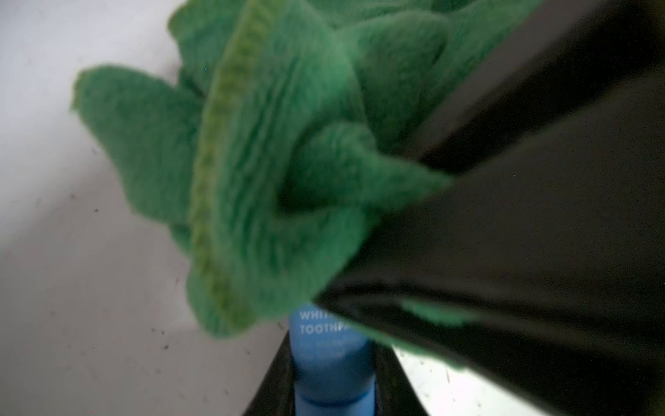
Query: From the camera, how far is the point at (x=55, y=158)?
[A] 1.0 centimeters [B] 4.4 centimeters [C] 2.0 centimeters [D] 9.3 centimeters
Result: D
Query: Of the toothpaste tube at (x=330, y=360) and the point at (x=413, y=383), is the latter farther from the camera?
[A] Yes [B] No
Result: A
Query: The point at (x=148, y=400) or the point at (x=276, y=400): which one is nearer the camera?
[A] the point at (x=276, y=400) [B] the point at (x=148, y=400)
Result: A
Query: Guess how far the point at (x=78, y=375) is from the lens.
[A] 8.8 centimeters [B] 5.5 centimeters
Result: A
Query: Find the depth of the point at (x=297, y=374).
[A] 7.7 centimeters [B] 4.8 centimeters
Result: A
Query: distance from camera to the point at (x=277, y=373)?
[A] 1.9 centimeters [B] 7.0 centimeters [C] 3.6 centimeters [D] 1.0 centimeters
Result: B
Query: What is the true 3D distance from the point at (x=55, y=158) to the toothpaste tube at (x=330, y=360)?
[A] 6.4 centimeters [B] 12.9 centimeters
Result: B
